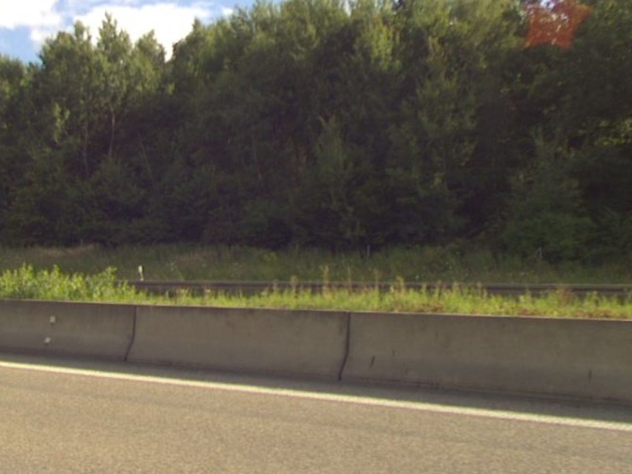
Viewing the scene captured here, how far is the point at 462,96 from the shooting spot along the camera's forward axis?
161ft

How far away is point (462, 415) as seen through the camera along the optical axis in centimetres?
924

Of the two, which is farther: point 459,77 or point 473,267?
point 459,77

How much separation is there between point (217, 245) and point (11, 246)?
18.1m

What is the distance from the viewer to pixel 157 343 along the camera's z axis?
42.8 feet

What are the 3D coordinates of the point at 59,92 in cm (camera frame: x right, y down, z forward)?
(-1889, -1042, 6730)

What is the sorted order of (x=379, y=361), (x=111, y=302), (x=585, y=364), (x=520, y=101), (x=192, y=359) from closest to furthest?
1. (x=585, y=364)
2. (x=379, y=361)
3. (x=192, y=359)
4. (x=111, y=302)
5. (x=520, y=101)

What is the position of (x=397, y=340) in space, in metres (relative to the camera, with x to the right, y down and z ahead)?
(0.91, 1.16, 11.16)

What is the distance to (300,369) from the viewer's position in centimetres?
1162

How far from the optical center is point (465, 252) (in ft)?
151

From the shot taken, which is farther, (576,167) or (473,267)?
(576,167)

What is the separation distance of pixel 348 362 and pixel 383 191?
126ft

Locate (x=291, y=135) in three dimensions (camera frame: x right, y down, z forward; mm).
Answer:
(-1656, -6120, 59107)

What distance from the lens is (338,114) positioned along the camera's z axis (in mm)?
53604

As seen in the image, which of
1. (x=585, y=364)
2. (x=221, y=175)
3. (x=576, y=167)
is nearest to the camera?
(x=585, y=364)

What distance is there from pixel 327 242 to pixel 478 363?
123 feet

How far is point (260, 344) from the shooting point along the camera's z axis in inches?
478

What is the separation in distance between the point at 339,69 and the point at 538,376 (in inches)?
1814

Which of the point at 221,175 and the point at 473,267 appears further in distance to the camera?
the point at 221,175

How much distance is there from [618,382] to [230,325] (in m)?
4.80

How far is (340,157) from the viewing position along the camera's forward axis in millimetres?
47927

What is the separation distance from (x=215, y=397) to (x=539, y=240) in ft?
112

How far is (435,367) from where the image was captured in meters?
10.8
